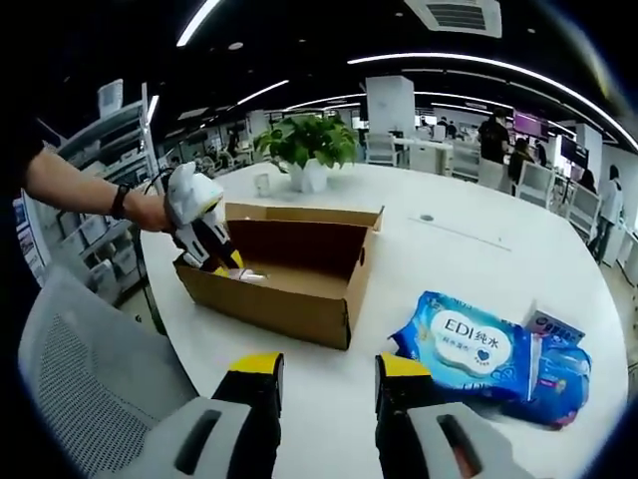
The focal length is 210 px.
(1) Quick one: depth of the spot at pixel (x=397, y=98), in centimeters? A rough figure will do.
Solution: 399 cm
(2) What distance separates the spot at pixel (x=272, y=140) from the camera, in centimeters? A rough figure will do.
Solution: 64 cm
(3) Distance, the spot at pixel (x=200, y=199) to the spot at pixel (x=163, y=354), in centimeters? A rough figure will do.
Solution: 24 cm
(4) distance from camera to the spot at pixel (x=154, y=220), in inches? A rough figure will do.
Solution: 9 in
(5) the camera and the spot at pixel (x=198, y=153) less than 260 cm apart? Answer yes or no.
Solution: no
